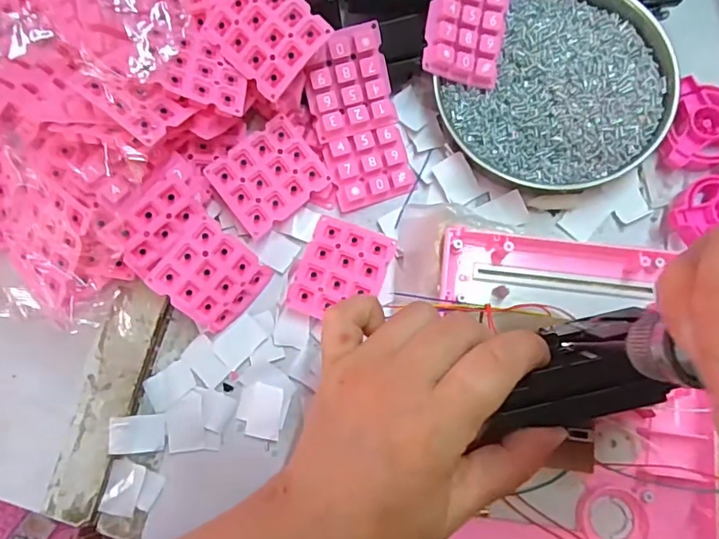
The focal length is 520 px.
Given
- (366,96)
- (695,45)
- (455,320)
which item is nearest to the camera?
(455,320)

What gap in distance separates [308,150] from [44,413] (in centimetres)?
21.6

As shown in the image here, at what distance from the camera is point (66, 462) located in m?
0.29

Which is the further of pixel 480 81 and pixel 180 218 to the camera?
pixel 480 81

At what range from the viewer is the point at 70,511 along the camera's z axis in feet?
0.92

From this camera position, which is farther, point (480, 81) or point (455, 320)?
point (480, 81)

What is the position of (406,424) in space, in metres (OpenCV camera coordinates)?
(0.017, 0.057, 0.191)

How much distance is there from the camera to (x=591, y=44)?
31.8cm

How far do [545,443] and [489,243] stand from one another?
10.5 cm

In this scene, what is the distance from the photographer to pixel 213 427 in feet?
0.96

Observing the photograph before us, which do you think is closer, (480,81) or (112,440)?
(112,440)

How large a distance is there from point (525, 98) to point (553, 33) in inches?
1.67

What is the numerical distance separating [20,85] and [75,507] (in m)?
0.24

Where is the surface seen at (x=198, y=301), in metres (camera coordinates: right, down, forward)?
(-0.091, 0.018, 0.288)

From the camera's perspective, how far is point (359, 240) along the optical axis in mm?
305

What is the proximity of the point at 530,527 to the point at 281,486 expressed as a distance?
0.402 feet

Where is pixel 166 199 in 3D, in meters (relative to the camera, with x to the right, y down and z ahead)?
(-0.103, -0.037, 0.273)

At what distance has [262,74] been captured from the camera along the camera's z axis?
0.28 metres

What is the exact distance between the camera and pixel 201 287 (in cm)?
28.8

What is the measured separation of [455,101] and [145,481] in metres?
0.29

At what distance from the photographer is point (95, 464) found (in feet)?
0.93

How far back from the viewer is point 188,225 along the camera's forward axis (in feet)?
0.93

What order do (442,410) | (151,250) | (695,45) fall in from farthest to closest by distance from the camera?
1. (695,45)
2. (151,250)
3. (442,410)
